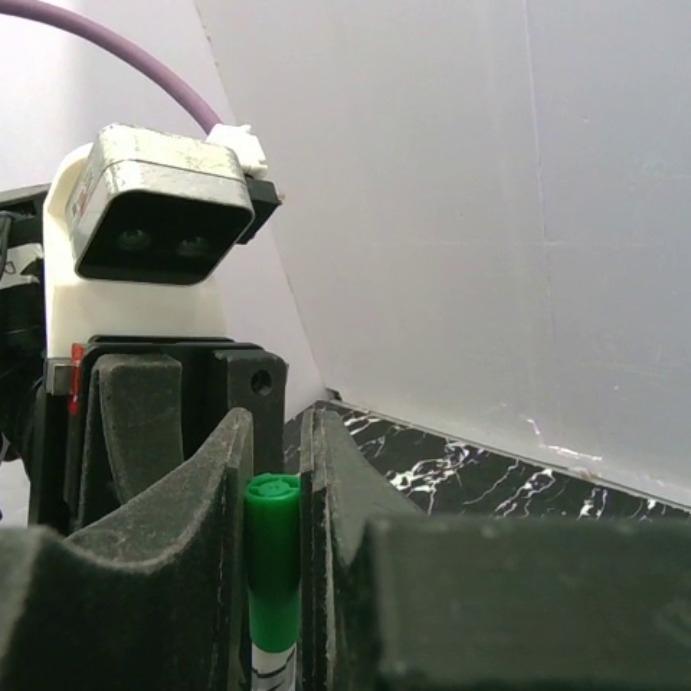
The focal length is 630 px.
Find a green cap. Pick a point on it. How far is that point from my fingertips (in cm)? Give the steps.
Where the fingertips would meet: at (279, 424), depth ≈ 14.9 cm
Green cap: at (274, 490), depth ≈ 11.3 cm
Forward = object depth - fingertip depth = 11.3 - 14.9 = -3.6 cm
Right of the fingertips ≈ 0.1 cm
Down from the fingertips ≈ 0.8 cm
Distance = √(forward² + right² + down²) = √((-3.6)² + 0.1² + 0.8²) = 3.7 cm
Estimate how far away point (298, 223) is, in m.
0.820
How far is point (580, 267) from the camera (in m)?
0.553
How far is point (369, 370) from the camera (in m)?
0.855
